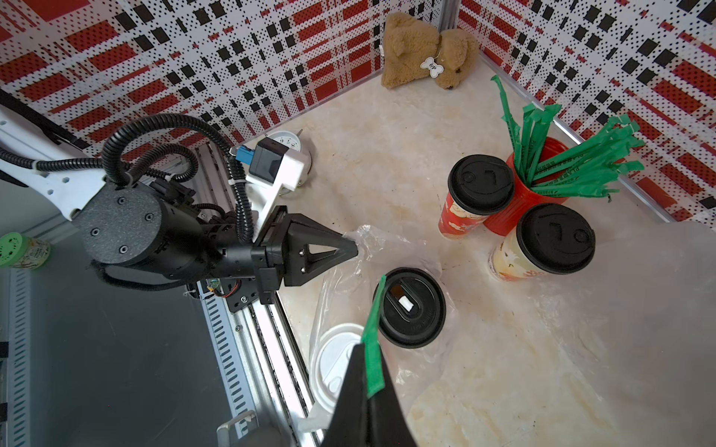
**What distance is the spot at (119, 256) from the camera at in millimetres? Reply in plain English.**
Around 183 mm.

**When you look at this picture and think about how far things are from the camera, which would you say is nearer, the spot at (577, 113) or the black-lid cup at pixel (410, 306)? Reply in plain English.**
The closer one is the black-lid cup at pixel (410, 306).

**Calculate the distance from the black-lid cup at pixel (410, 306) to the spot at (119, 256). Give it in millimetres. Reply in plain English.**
~272 mm

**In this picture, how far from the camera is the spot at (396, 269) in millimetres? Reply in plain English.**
The depth is 310 mm.

